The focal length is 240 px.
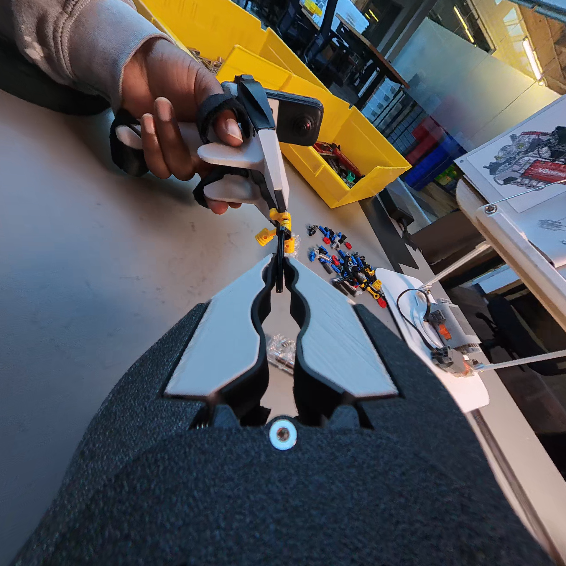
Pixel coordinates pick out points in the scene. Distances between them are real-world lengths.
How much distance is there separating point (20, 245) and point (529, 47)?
19.245 feet

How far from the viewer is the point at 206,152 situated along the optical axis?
17.1 centimetres

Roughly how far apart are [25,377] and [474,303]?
3652 mm

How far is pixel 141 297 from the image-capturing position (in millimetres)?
175

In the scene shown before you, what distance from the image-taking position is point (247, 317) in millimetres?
89

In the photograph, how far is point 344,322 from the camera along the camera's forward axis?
0.088 metres

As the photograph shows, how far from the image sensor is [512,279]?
2.970 metres

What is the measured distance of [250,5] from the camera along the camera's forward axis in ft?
15.714

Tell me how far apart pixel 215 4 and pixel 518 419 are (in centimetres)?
87.6

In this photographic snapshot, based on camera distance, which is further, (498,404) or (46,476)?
(498,404)

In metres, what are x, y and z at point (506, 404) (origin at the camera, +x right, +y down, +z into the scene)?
(0.369, 0.201, 0.392)

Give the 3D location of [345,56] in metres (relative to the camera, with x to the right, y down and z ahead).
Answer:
(0.791, -2.848, 2.985)

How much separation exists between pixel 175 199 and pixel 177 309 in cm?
12.6

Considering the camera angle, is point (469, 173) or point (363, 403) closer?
point (363, 403)

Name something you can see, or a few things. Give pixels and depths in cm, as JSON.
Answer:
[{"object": "thin black axle", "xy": [279, 272], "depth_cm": 13.7}, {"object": "picture booklet", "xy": [526, 165], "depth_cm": 28.4}, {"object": "white tray", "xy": [395, 284], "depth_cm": 40.4}]

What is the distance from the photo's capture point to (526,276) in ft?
0.862

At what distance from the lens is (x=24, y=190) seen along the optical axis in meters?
0.170

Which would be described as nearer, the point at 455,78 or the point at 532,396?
the point at 532,396
